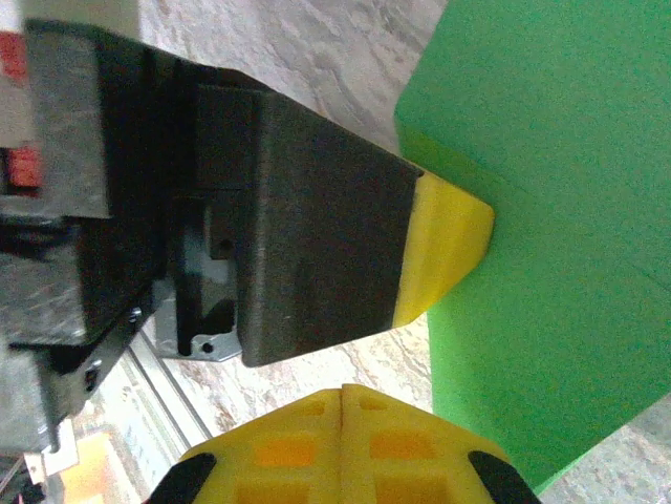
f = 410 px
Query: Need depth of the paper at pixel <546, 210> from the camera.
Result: 4.1in
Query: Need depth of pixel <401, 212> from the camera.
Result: 3.3in
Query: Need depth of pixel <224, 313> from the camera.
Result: 3.8in
